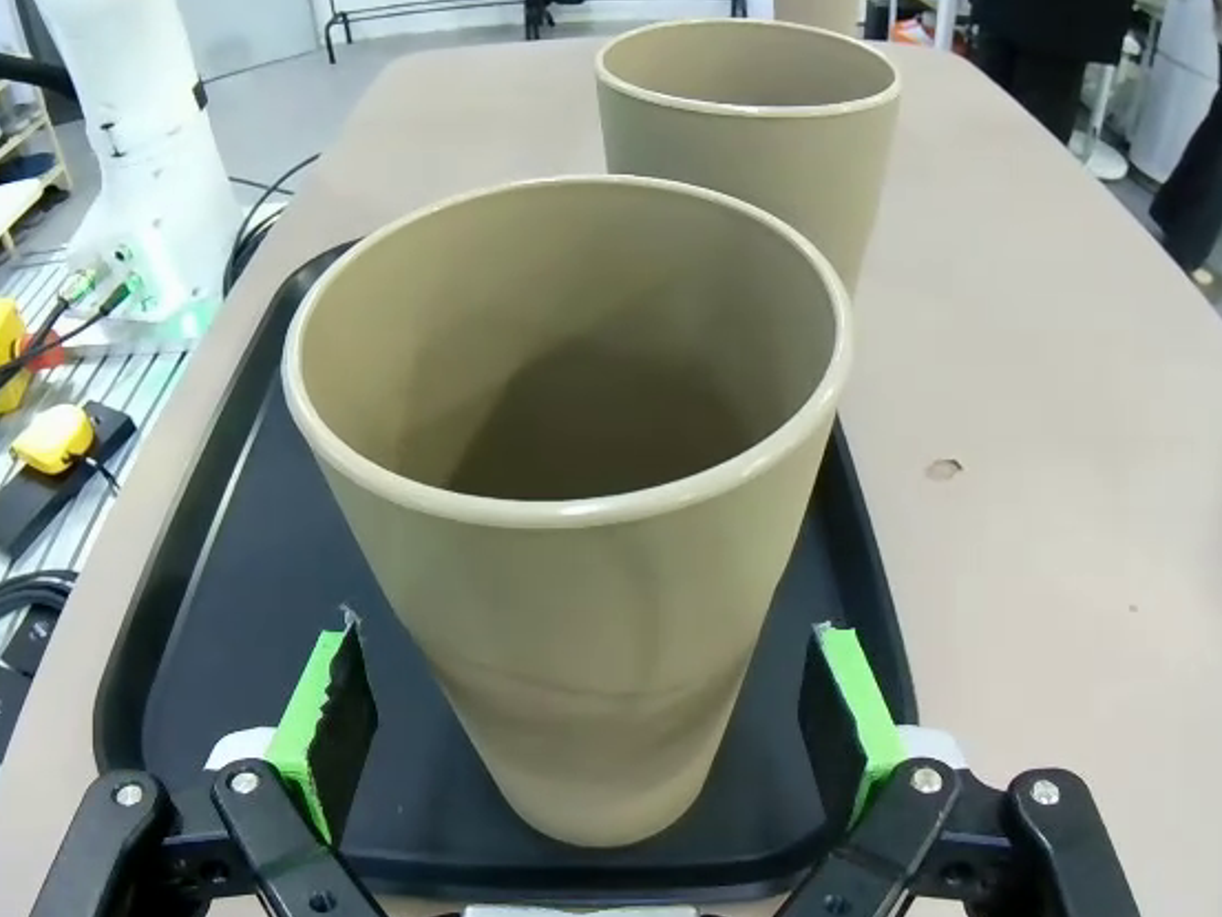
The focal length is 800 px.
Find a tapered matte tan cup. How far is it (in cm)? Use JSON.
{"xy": [560, 387], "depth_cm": 17.9}
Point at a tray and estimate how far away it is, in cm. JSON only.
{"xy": [257, 566], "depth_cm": 28.6}
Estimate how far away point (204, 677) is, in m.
0.25
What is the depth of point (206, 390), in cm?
36.5
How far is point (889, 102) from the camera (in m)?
0.18
